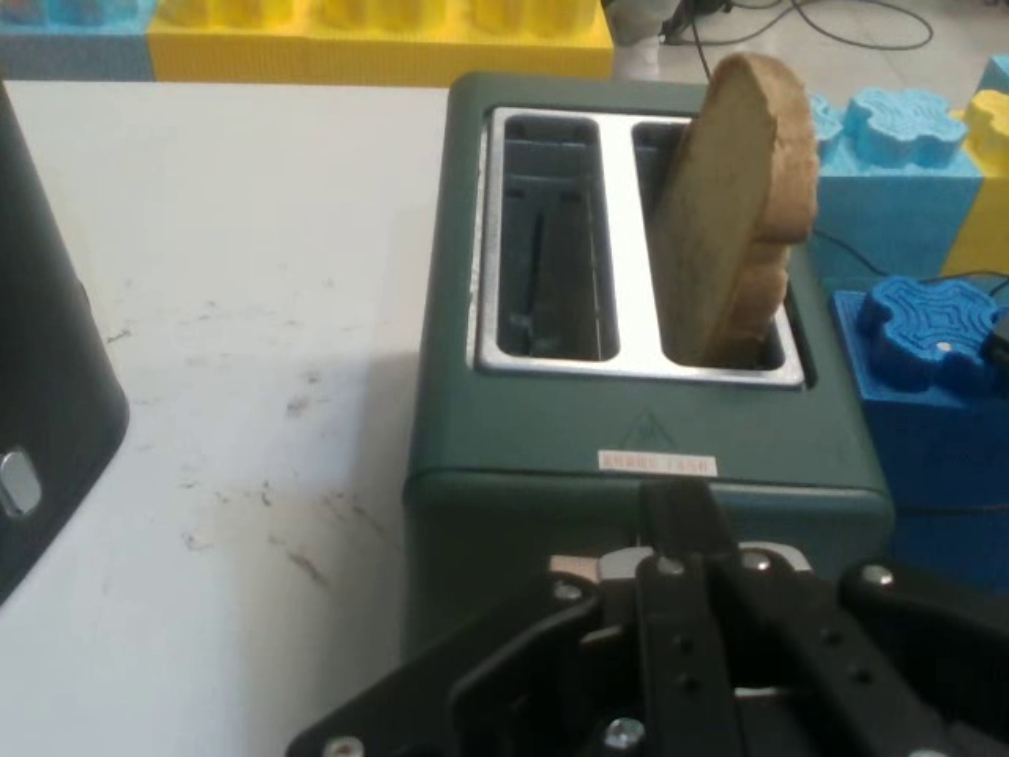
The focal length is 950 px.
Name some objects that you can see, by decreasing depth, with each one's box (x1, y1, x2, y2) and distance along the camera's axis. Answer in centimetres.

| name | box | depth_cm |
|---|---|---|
| blue toy block | [809, 88, 982, 289] | 114.7 |
| yellow toy block | [148, 0, 613, 87] | 96.2 |
| blue toy block | [0, 0, 158, 80] | 93.9 |
| blue toy block | [832, 278, 1009, 588] | 87.6 |
| bread slice | [648, 54, 818, 369] | 29.5 |
| green toaster | [405, 74, 894, 650] | 26.4 |

